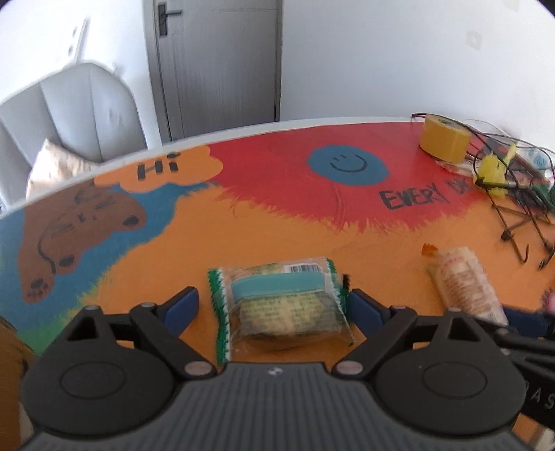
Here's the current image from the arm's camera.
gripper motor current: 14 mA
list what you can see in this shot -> A painted tabletop, a shiny packet, a wire basket with things in it, another packet at the right and the black gripper.
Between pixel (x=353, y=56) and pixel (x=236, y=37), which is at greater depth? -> pixel (x=236, y=37)
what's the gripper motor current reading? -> 14 mA
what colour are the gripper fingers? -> black
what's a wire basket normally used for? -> It's used for holding and carrying small items.
